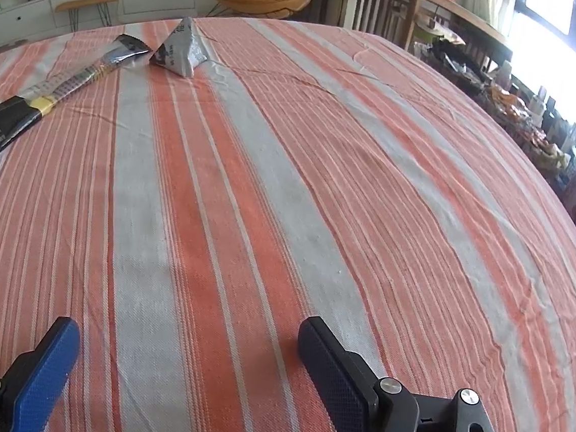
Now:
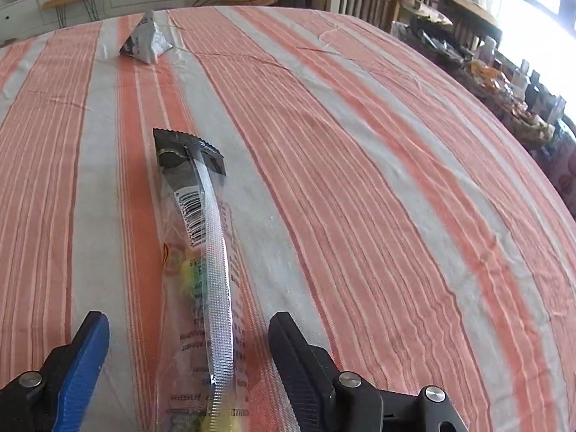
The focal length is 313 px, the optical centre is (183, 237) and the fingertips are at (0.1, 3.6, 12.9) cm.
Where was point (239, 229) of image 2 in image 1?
[309, 287]
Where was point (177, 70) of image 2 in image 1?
[216, 86]
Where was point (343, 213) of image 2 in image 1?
[406, 265]
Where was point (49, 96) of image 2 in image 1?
[72, 106]
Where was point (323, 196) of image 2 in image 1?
[386, 245]
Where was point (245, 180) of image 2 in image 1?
[308, 225]
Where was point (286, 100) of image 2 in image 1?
[337, 130]
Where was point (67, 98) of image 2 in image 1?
[93, 110]
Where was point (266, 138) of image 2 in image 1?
[324, 175]
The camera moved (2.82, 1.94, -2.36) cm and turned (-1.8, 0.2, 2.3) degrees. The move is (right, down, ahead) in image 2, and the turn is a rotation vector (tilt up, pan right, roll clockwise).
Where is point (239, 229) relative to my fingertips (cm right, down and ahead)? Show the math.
In image 1: (309, 287)
Lens distortion: too large to triangulate
Depth ≈ 15.5 cm
Right of the camera = (x − centre x) × depth ÷ focal length = (239 − 183) × 15.5 ÷ 313 = 2.8 cm
Down from the camera = (y − centre y) × depth ÷ focal length = (229 − 237) × 15.5 ÷ 313 = -0.4 cm
From the fingertips = (right, down, depth) − fingertips = (2.8, -0.4, 15.5) − (0.1, 3.6, 12.9) = (2.7, -4.0, 2.6) cm
Between the fingers? no
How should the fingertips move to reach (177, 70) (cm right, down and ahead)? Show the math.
In image 1: (216, 86)
Lens distortion: too large to triangulate
Depth ≈ 26.7 cm
Right of the camera ≈ -0.6 cm
Down from the camera ≈ -15.9 cm
From the fingertips = (right, down, depth) − fingertips = (-0.6, -15.9, 26.7) − (0.1, 3.6, 12.9) = (-0.7, -19.5, 13.8) cm
Between the fingers? no
